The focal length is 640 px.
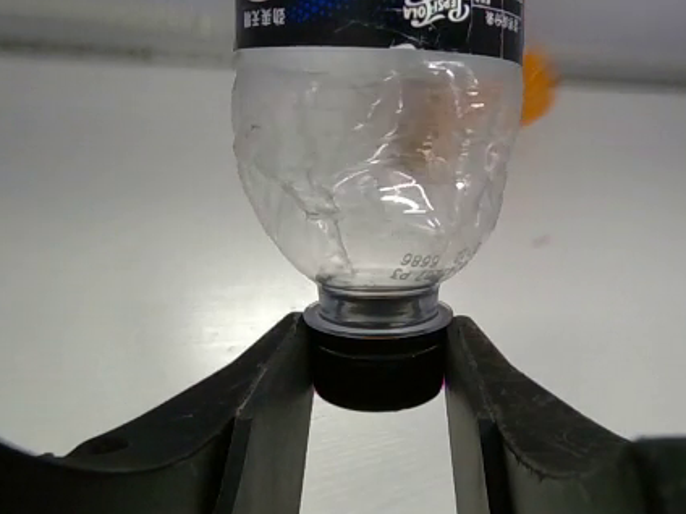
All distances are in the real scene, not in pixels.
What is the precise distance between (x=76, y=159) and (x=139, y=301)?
93 mm

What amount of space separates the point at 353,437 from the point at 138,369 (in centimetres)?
13.6

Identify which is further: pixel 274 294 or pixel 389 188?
pixel 274 294

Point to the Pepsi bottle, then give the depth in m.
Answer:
[376,170], 0.110 m

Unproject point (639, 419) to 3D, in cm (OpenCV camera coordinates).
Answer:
(23.2, 12.7, 47.3)

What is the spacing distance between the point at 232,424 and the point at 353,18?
64mm

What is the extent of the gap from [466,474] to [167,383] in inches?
11.99

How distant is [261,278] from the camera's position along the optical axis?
1.335 ft

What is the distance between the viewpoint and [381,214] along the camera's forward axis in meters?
0.112

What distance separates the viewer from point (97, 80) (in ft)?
1.326

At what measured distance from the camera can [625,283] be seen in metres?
0.501

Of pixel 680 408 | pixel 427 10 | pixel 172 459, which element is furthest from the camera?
pixel 680 408

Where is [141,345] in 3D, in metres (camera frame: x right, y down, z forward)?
(-0.115, 0.051, 0.375)

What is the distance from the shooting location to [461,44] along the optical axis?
0.340 feet

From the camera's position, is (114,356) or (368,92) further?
(114,356)

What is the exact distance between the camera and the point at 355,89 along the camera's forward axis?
10.5cm

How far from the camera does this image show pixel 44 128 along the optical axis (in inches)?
15.24

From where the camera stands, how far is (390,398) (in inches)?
5.00
